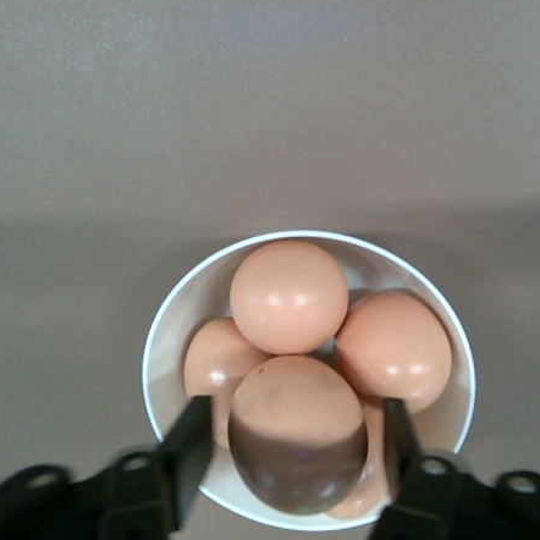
Input: Suppose the image is cut down the middle and the two halves trade places. Would the part of the bowl at (372, 268) then sit in the left-hand half?
A: no
B: yes
Output: B: yes
Input: If this picture were projected onto a screen, which side would the bowl at (372, 268) be on for the audience in front: right or left?
A: right
B: left
Output: A: right
